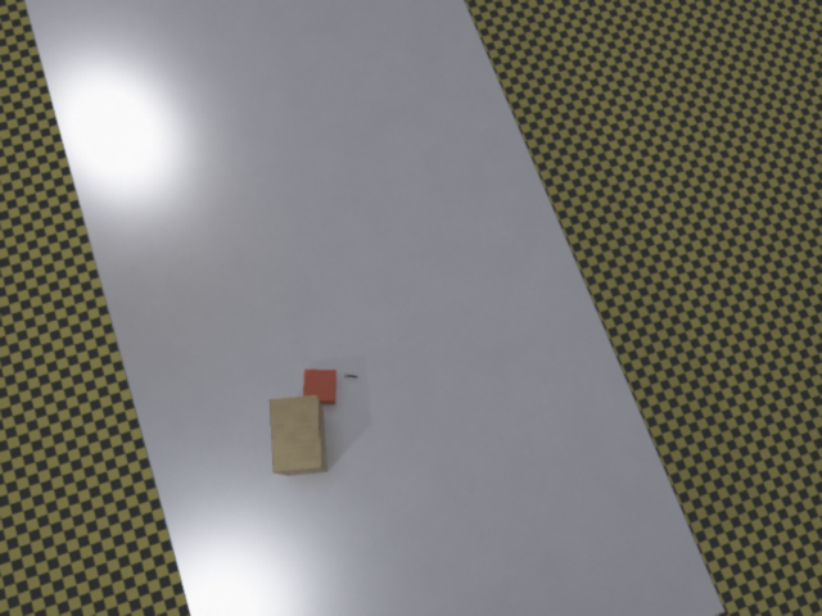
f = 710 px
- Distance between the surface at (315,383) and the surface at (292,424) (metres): 0.151
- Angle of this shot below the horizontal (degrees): 75
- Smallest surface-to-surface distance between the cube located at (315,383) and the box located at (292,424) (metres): 0.010
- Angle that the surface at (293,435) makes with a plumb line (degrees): 90
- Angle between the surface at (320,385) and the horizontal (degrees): 0
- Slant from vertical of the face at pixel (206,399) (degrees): 90
